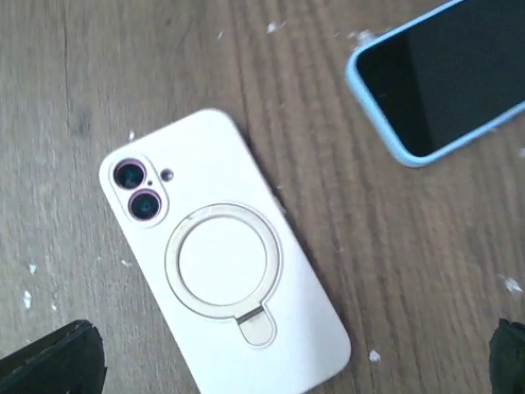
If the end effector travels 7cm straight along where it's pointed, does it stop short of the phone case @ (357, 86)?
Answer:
Yes
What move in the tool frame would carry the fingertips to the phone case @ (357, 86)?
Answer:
Right: 33mm / up: 30mm / forward: 162mm
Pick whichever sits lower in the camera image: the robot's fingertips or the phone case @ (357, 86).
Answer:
The robot's fingertips
